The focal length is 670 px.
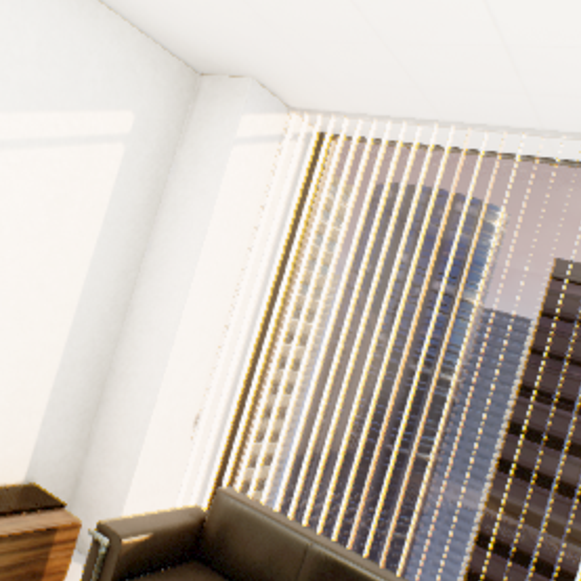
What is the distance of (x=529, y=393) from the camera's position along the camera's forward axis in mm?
58044

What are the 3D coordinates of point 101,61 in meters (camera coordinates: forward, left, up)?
(3.40, 1.02, 1.23)

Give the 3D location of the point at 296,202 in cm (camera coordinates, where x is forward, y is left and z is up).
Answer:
(477, 0, 63)

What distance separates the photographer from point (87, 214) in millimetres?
3585

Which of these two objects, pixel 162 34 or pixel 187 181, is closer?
pixel 162 34

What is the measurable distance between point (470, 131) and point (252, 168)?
1.25 metres

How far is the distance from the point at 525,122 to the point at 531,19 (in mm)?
1125

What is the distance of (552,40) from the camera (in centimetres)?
269

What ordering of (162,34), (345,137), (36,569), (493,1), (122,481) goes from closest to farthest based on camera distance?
1. (493,1)
2. (36,569)
3. (162,34)
4. (122,481)
5. (345,137)

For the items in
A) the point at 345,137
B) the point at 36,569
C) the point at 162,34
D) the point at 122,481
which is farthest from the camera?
the point at 345,137

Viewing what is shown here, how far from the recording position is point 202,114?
407cm

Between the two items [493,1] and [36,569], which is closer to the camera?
[493,1]

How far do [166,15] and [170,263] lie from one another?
1.43 m

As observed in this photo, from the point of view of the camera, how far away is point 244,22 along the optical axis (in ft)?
10.3

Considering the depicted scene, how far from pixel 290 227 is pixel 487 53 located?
2.08m

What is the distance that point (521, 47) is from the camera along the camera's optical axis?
2802 millimetres

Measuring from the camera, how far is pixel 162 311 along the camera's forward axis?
13.0 ft

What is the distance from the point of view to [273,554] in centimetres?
321

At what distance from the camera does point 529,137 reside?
3.85 m

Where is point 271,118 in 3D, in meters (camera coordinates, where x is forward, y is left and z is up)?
(4.23, 0.15, 1.10)

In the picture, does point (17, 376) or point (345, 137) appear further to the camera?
point (345, 137)

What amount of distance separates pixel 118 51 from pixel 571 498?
5870 centimetres

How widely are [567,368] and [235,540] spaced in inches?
2281
